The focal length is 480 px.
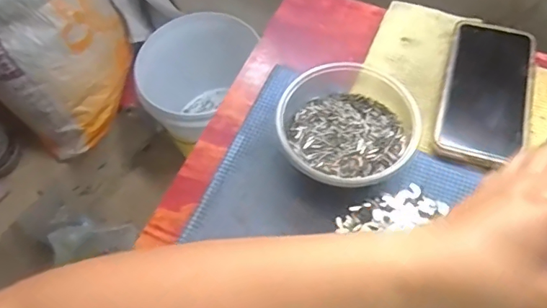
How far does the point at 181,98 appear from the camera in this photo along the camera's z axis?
1194mm

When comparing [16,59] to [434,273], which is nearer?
[434,273]

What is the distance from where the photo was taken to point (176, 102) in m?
1.193

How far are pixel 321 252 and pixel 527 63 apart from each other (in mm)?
312

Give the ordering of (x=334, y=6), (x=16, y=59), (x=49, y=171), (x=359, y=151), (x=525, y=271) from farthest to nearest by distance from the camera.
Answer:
(x=49, y=171) → (x=16, y=59) → (x=334, y=6) → (x=359, y=151) → (x=525, y=271)

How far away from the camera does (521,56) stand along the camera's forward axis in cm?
44.8

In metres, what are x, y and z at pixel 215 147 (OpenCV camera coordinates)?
(-0.054, -0.007, 0.449)

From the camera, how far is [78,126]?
3.242 ft

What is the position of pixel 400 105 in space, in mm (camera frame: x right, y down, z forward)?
(109, -42, 413)

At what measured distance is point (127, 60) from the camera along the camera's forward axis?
101.2 centimetres

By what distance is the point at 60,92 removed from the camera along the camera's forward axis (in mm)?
933

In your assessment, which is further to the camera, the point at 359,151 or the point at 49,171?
the point at 49,171

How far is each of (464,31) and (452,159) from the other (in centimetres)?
14.3

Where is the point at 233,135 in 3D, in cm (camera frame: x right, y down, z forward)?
(-3.7, -1.8, 45.0)

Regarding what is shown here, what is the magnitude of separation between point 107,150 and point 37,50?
0.296 m

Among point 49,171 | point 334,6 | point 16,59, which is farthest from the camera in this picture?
point 49,171

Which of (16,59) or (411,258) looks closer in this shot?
(411,258)

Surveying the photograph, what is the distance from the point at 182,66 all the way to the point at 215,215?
0.793m

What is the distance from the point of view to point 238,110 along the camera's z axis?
473 millimetres

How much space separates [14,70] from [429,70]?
76.1cm

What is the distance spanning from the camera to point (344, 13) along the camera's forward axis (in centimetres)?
53.4

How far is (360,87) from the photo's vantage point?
17.47 inches

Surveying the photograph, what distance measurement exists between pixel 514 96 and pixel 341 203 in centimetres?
18.6
